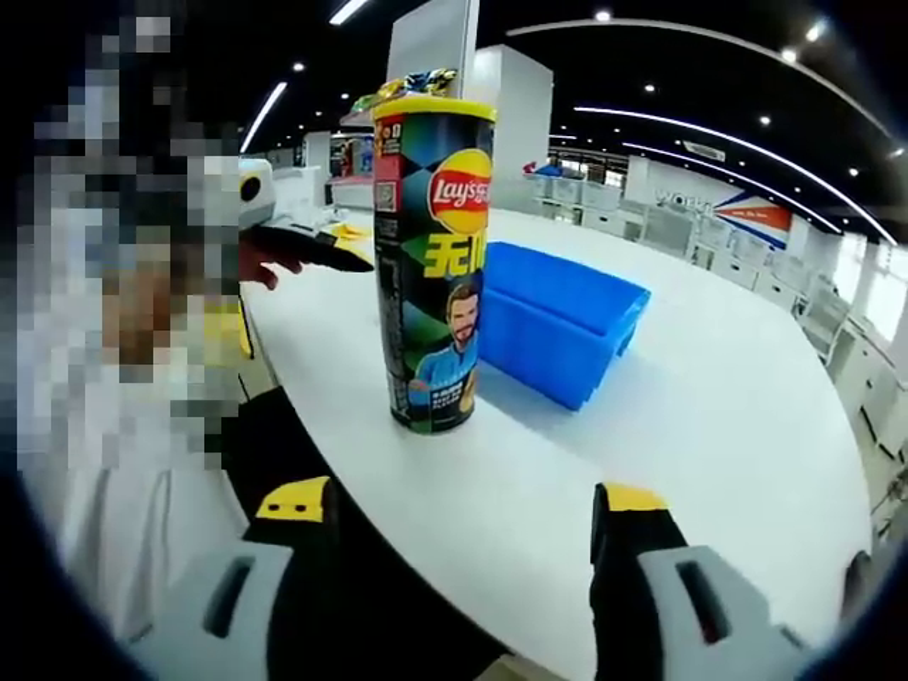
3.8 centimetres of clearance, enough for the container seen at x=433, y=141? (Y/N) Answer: N
